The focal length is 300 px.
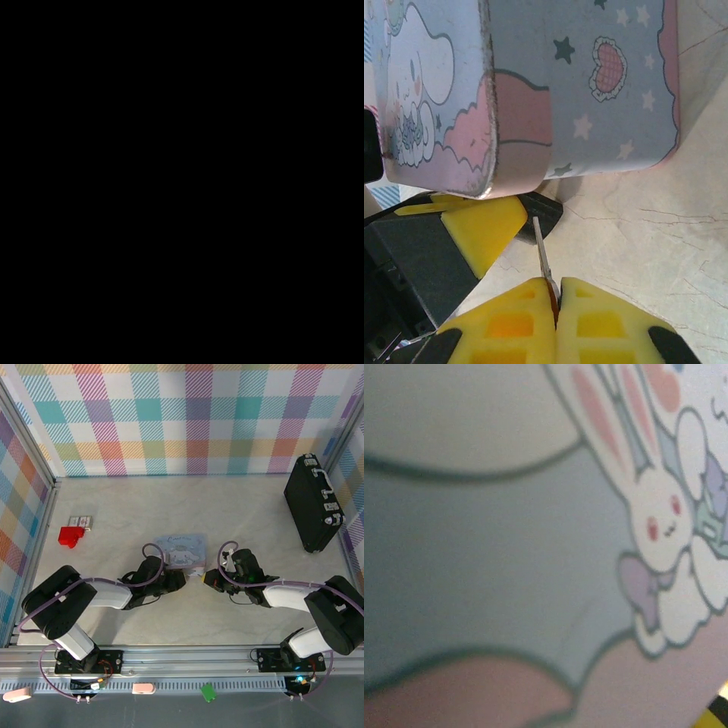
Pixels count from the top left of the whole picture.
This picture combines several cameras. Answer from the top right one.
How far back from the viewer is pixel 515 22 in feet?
0.20

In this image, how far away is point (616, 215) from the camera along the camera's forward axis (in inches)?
5.31

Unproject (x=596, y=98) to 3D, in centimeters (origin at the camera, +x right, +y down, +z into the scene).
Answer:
(1.3, -2.2, 7.8)

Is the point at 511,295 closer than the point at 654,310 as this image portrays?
Yes

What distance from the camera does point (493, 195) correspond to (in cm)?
6.9

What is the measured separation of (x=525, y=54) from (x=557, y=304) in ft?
0.19

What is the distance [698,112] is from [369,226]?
146 millimetres

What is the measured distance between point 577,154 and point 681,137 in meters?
0.05

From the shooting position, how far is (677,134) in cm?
10.4

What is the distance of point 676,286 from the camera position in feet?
0.37

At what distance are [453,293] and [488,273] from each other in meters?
0.13

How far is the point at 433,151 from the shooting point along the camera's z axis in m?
0.09

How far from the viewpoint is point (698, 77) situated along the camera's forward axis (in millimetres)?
99

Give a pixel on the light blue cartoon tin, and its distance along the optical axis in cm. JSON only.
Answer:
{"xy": [575, 83], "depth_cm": 7.3}

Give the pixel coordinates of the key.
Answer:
(542,250)

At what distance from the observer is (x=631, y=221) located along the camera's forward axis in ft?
0.42

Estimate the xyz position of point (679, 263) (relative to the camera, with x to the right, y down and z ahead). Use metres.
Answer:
(0.051, 0.031, 0.111)

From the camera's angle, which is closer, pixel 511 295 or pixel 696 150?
pixel 511 295

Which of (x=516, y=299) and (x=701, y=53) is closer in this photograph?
(x=516, y=299)
